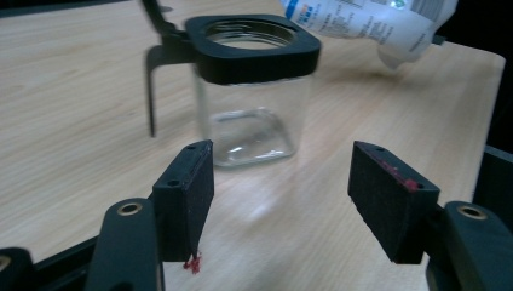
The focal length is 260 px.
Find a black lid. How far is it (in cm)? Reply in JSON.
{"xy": [229, 64], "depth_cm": 13.0}
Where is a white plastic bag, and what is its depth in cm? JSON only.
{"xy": [399, 22], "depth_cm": 25.3}
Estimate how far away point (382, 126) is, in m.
0.236
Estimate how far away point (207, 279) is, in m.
0.129
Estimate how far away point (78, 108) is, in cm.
22.8
